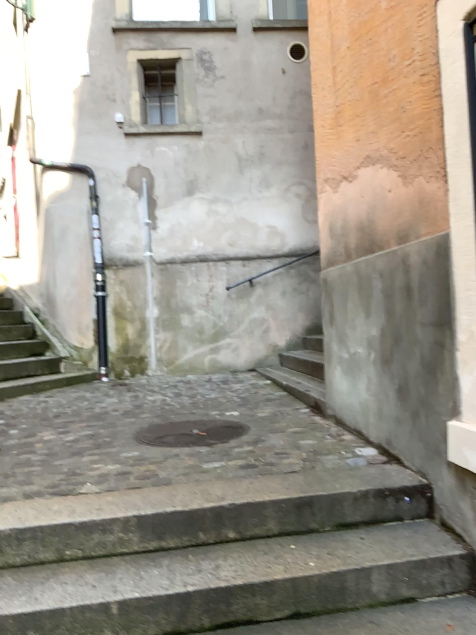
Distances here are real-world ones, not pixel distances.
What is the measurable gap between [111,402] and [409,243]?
294 centimetres

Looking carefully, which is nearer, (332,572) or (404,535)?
(332,572)

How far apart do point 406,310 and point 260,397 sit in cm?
203

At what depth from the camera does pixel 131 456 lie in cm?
275

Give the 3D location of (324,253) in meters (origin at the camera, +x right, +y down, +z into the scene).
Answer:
(0.54, -0.39, 3.32)

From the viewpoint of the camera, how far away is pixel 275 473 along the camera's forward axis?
2.38 meters

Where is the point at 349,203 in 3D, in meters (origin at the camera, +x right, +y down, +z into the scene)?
(0.62, -0.63, 2.96)

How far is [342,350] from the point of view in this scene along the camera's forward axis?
3156mm

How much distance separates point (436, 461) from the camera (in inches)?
84.5

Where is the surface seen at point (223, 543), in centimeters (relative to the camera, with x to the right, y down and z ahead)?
(-6, 89, 206)

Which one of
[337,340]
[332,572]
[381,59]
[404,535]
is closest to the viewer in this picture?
[332,572]

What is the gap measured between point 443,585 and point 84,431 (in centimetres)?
226

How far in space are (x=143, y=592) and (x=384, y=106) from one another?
225 centimetres

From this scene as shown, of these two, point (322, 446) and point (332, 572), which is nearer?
point (332, 572)

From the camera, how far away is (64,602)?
1717 millimetres

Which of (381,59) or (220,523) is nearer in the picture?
(220,523)

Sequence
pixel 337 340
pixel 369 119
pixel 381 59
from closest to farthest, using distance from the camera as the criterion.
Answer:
1. pixel 381 59
2. pixel 369 119
3. pixel 337 340

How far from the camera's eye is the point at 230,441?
9.64 ft

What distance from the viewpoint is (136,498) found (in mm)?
2146

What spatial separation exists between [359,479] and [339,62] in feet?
7.28

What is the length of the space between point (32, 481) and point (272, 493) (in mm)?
1113

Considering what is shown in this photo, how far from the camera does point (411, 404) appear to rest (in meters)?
2.33

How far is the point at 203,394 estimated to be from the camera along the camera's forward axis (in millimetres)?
4449
